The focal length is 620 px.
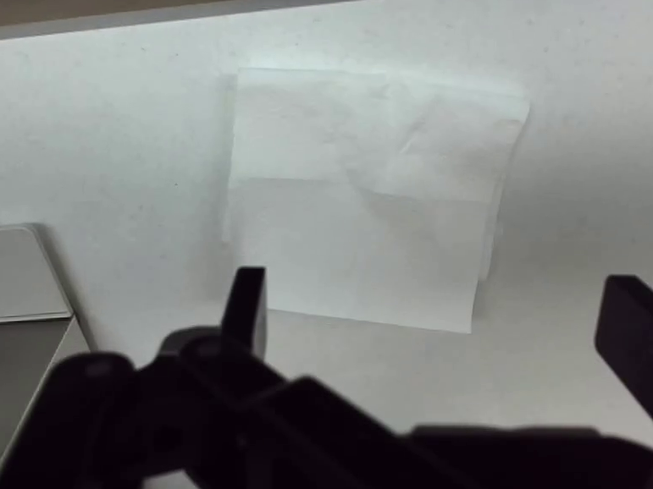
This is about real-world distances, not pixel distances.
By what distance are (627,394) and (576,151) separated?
0.281 meters

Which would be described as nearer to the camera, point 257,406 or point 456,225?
point 257,406

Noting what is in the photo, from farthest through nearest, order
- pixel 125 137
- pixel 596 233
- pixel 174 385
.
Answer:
pixel 596 233
pixel 125 137
pixel 174 385

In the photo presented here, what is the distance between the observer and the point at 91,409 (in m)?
0.097

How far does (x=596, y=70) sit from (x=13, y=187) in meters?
0.466

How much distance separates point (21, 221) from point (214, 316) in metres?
0.189

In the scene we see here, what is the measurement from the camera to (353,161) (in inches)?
19.24

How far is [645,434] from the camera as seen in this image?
66.1cm

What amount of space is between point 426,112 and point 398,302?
18.0 centimetres

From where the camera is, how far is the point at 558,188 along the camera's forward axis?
0.507 m

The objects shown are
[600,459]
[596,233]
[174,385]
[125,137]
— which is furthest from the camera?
[596,233]

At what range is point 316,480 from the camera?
85 millimetres

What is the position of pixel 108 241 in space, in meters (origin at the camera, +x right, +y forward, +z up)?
(-0.191, 0.543, 0.003)

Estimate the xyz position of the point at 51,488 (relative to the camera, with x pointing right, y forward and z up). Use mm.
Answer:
(-36, 82, -32)

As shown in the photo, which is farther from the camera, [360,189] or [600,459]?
[360,189]

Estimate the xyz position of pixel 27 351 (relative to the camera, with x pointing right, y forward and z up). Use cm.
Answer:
(-25.6, 53.2, -9.1)

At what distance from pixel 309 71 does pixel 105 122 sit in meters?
0.164

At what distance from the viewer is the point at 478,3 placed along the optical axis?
1.396 feet

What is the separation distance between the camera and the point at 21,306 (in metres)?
0.557

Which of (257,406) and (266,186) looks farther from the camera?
(266,186)

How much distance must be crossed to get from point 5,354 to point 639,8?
0.563 metres

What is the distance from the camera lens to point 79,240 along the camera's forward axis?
0.543m

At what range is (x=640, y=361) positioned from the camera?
0.143m
